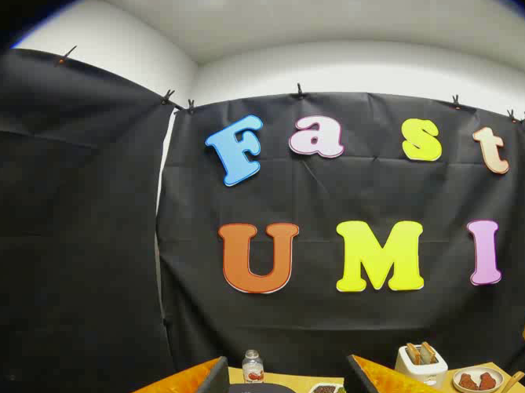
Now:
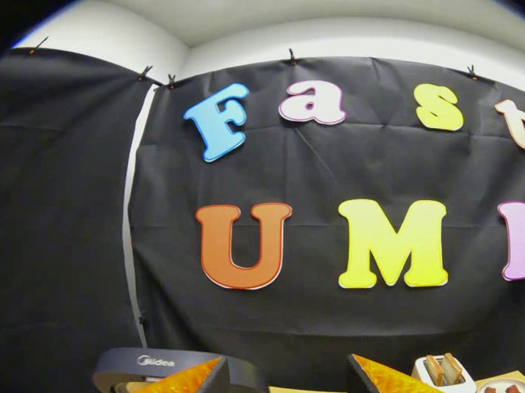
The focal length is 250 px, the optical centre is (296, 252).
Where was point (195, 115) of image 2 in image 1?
[216, 143]
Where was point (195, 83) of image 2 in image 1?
[214, 110]
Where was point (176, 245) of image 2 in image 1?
[200, 256]
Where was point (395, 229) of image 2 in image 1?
[381, 245]
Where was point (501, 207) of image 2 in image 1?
[469, 225]
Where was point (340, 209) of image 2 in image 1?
[338, 228]
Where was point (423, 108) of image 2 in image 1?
[408, 142]
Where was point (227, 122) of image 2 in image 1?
[245, 152]
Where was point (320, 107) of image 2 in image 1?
[323, 141]
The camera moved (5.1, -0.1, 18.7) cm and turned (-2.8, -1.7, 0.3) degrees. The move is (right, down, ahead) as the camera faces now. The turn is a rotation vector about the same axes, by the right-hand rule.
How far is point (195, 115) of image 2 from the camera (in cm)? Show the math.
Match in image 1: (216, 143)
Lens distortion: too large to triangulate
Depth by eye ≈ 77.0 cm
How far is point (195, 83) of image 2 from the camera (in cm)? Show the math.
Match in image 1: (214, 110)
Lens distortion: too large to triangulate
Depth by eye ≈ 75.6 cm
